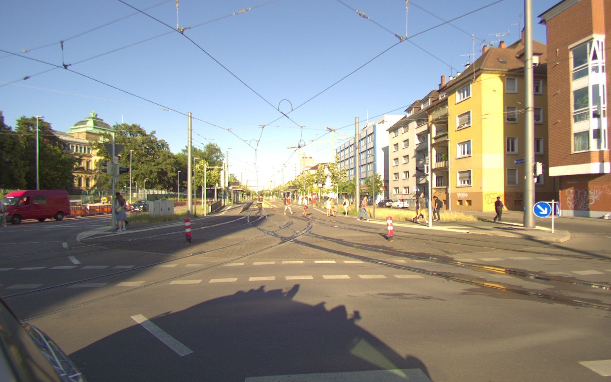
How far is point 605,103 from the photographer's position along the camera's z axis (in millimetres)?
28091

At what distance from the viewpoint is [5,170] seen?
2322 inches

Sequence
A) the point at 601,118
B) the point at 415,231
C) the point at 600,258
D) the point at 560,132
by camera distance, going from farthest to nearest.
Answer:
the point at 560,132 > the point at 601,118 > the point at 415,231 > the point at 600,258

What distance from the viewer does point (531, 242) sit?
10.6 meters

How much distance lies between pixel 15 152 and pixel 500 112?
79738 millimetres

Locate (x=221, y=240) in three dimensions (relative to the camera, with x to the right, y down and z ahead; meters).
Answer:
(-2.92, 1.81, 11.62)

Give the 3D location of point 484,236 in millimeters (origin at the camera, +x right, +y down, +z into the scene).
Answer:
(7033, 1731, 12172)

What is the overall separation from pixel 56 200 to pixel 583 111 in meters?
42.3

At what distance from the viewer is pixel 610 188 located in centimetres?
2317

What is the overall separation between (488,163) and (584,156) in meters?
10.1

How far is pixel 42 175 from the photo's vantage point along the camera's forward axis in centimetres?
6358

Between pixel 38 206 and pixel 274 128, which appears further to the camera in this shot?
pixel 38 206

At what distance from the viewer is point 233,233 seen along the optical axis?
14028mm

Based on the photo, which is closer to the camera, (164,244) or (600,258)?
(600,258)

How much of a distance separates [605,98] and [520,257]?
78.8 ft

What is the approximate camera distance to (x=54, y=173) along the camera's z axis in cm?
6652

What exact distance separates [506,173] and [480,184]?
3007 mm

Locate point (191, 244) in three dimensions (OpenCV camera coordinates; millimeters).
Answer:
(-3647, 1786, 10609)

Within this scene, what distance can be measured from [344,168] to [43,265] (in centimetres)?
3003

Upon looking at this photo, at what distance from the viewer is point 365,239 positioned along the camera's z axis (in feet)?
37.8

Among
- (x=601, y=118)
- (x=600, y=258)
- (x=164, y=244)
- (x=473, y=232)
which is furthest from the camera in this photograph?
(x=601, y=118)

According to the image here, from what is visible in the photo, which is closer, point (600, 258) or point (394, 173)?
point (600, 258)

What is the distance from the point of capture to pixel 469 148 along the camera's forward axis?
43866 millimetres
